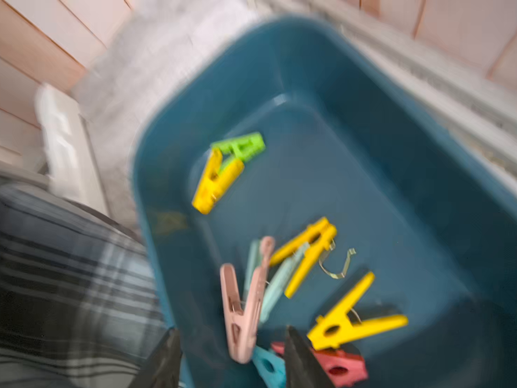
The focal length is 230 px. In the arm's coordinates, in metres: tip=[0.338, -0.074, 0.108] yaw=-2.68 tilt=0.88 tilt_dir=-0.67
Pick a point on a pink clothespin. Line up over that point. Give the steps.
Pink clothespin: at (241, 318)
Spot straight below the gripper: (292, 316)
Offset right in the picture ≈ -0.033 m
Offset up in the picture ≈ -0.001 m
Picture right, in the arm's axes = (cos(yaw), sin(yaw)) = (cos(-2.68), sin(-2.68)) = (-0.895, -0.445)
Picture up, in the arm's axes = (-sin(yaw), cos(yaw)) = (0.445, -0.895)
Move = offset right × picture right + offset up × picture up = -0.033 × (-0.895, -0.445) + (-0.001) × (0.445, -0.895) = (0.029, 0.016) m
Target = tip + move = (0.338, -0.074) + (0.029, 0.016) = (0.367, -0.058) m
Distance to move = √(0.029² + 0.016²) = 0.033 m
Lined up before the move (within 0.02 m)? 0.033 ≥ 0.02, so no
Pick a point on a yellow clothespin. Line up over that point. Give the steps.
Yellow clothespin: at (334, 331)
Spot straight below the gripper: (292, 316)
Offset right in the picture ≈ 0.028 m
Offset up in the picture ≈ -0.007 m
Picture right, in the arm's axes = (cos(yaw), sin(yaw)) = (cos(-2.68), sin(-2.68)) = (-0.895, -0.445)
Picture up, in the arm's axes = (-sin(yaw), cos(yaw)) = (0.445, -0.895)
Move = offset right × picture right + offset up × picture up = 0.028 × (-0.895, -0.445) + (-0.007) × (0.445, -0.895) = (-0.028, -0.006) m
Target = tip + move = (0.338, -0.074) + (-0.028, -0.006) = (0.310, -0.080) m
Distance to move = √((-0.028)² + (-0.006)²) = 0.029 m
Lined up before the move (within 0.02 m)? 0.029 ≥ 0.02, so no
